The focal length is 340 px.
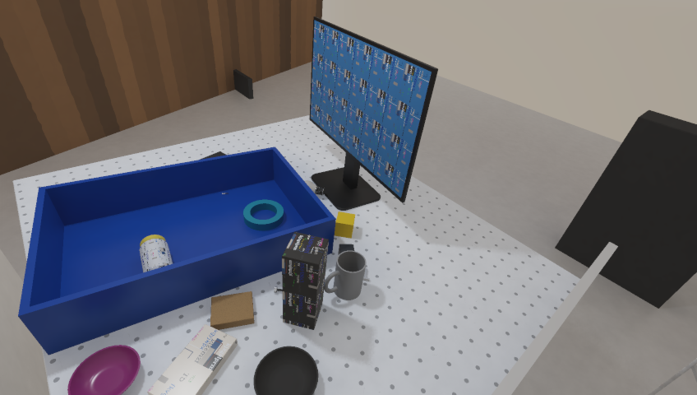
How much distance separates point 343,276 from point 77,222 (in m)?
0.73

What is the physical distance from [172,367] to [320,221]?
0.41 meters

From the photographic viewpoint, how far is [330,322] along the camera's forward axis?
2.413 feet

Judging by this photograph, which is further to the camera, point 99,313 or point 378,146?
point 378,146

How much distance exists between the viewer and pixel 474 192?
264.5cm

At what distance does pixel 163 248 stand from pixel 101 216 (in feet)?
0.93

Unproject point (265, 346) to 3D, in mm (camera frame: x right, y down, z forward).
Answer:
(-166, 298, 678)

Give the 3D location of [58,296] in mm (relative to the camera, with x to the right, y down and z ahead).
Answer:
(-608, 208, 708)

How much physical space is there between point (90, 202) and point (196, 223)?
264 mm

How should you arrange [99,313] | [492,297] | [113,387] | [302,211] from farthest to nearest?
1. [302,211]
2. [492,297]
3. [99,313]
4. [113,387]

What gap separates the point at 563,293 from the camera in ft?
2.87

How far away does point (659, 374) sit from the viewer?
155.2 centimetres

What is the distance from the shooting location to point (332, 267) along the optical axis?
86.4 centimetres

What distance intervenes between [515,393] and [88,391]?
4.924 feet

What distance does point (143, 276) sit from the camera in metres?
0.64

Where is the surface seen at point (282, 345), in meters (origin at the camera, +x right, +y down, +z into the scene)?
(-0.134, 0.299, 0.683)

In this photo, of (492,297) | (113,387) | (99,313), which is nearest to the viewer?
(113,387)

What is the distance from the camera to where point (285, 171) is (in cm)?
103.0

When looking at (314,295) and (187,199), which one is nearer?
(314,295)

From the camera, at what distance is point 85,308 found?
608 millimetres

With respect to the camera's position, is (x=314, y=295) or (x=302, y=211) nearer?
(x=314, y=295)

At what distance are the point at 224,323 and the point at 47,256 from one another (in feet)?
1.32

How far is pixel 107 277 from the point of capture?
2.513 ft
